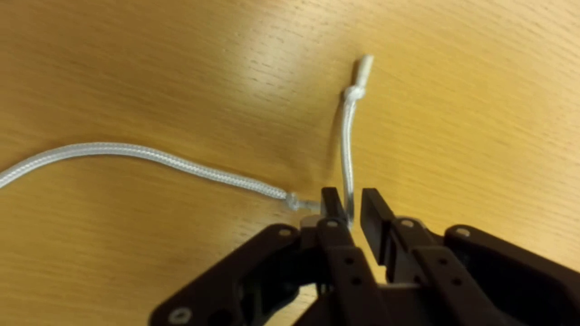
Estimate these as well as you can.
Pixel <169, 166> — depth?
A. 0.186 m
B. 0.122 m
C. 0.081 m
A.
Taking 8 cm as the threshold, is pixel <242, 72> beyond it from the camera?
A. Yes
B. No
A.
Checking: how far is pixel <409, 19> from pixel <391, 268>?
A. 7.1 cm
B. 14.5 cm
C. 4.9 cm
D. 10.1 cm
B.
